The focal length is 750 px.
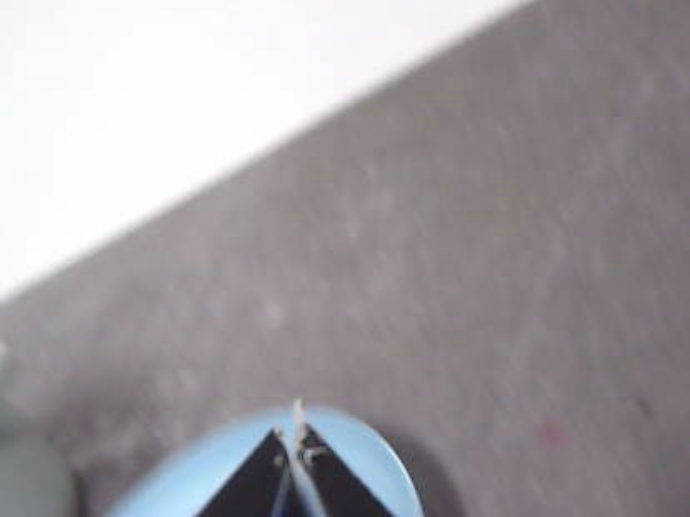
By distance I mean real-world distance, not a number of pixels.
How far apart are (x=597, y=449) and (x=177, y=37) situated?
61.1cm

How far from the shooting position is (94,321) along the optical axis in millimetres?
687

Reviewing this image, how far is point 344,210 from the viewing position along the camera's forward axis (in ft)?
1.93

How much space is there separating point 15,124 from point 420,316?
1.917 feet

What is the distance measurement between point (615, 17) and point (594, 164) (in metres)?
0.21

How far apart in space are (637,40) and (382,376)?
1.060 ft

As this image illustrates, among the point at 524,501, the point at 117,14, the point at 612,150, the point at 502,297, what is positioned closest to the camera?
the point at 524,501

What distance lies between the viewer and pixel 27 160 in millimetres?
831

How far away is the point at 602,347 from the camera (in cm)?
33.5

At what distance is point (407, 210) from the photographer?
534 millimetres

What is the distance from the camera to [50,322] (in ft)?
2.45

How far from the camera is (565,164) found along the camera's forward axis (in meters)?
0.47

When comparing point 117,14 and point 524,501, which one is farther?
point 117,14

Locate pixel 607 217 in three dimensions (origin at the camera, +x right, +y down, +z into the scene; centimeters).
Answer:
(13.7, -2.1, 40.7)

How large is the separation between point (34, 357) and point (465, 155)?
440 millimetres

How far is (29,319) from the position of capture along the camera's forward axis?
79.3 cm

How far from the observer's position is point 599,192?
16.90 inches

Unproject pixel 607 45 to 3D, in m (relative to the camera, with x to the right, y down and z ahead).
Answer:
(0.190, -0.154, 0.573)

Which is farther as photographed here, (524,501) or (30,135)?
(30,135)

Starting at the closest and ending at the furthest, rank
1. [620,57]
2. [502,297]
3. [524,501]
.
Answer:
[524,501]
[502,297]
[620,57]

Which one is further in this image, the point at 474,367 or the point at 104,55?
the point at 104,55

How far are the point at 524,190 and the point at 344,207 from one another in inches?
6.47

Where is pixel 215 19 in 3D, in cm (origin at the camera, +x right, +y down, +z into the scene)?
(-12.8, -23.5, 74.9)
